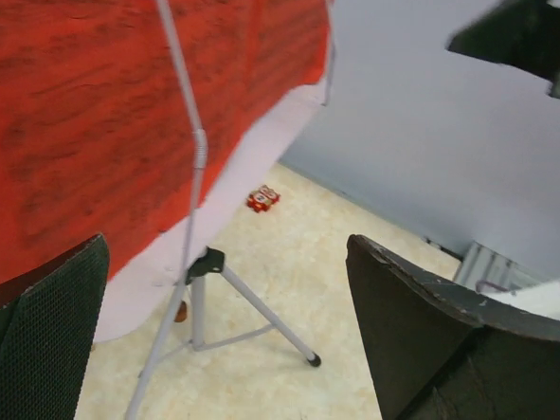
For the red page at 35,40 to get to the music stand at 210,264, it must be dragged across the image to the right.
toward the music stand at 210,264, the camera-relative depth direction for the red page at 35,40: farther
